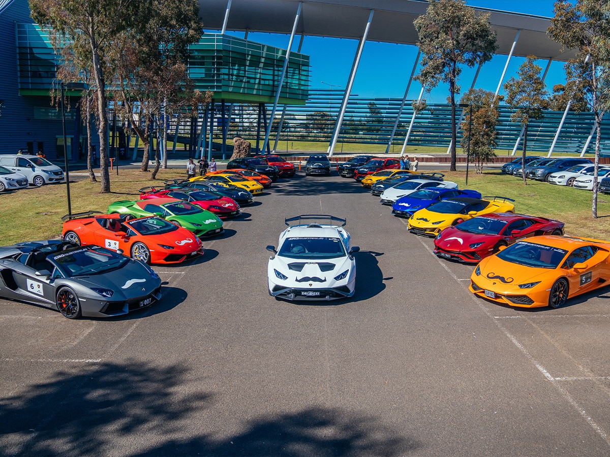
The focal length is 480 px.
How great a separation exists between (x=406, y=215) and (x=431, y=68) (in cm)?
1903

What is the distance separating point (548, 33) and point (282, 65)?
3376 cm

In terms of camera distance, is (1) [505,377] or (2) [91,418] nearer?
(2) [91,418]

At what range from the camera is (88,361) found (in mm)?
7781

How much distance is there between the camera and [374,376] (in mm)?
7242

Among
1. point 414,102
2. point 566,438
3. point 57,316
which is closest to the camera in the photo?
point 566,438

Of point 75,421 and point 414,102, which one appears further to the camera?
point 414,102

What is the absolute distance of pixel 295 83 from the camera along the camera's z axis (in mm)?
53062

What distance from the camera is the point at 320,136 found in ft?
225

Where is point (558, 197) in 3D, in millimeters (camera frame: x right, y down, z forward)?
(13745, -1696, 26203)

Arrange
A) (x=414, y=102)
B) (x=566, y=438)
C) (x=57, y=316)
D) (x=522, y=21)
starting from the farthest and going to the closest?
(x=522, y=21), (x=414, y=102), (x=57, y=316), (x=566, y=438)

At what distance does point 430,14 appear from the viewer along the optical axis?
113 ft

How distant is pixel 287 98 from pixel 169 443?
50.0 meters

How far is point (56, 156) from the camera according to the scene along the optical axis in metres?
47.0

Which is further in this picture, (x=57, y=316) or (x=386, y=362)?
(x=57, y=316)

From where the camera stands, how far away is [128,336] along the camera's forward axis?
8.73 meters

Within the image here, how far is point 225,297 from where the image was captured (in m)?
10.8

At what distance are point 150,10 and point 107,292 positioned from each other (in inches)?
825

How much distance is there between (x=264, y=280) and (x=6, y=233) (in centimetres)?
1050

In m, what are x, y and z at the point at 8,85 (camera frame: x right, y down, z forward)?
(-25.27, -12.19, 41.16)

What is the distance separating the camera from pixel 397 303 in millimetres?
10422

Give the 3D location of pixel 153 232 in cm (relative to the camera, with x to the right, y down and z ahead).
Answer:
(-417, 12, 1334)

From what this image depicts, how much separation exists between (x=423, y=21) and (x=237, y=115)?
38.3 m
